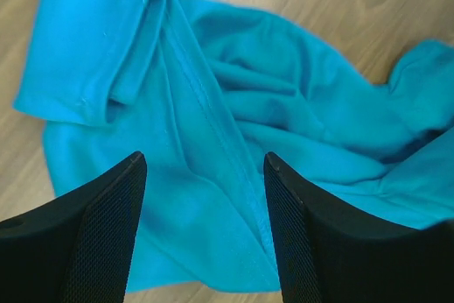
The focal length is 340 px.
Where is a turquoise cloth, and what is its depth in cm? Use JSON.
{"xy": [202, 85], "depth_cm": 20.9}
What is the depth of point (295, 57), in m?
0.25
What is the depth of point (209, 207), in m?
0.22
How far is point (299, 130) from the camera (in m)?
0.22
